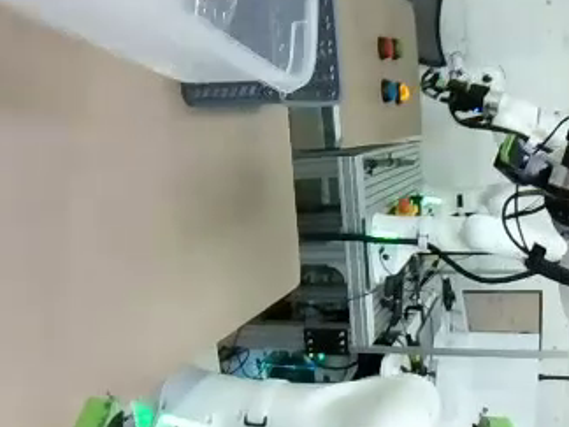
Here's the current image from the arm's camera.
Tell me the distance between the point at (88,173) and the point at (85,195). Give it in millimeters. 23
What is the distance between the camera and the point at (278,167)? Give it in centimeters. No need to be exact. 99
